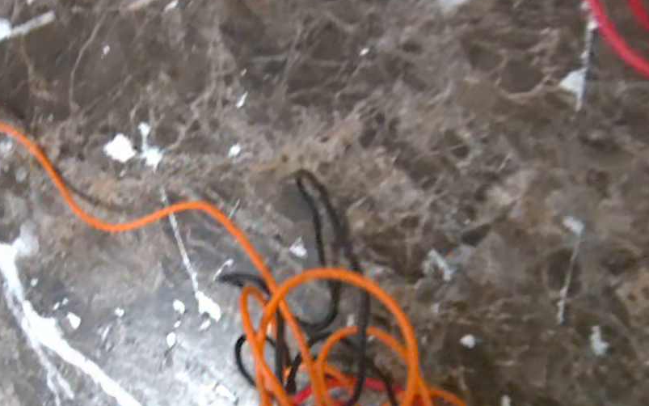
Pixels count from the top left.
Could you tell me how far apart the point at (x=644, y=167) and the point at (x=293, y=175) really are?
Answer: 3 inches
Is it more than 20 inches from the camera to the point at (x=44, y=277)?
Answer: no
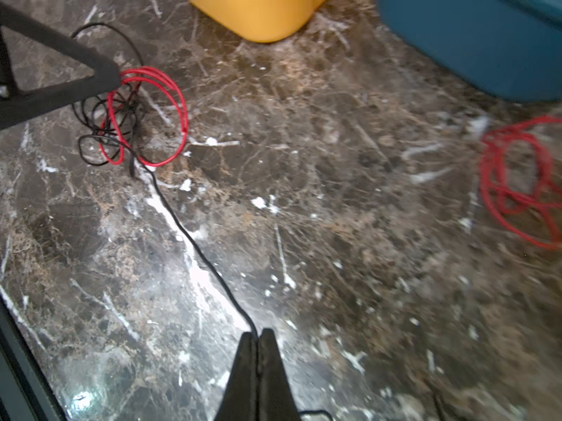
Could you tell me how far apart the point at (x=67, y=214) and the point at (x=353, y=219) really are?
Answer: 10 inches
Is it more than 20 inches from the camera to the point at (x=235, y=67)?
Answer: no
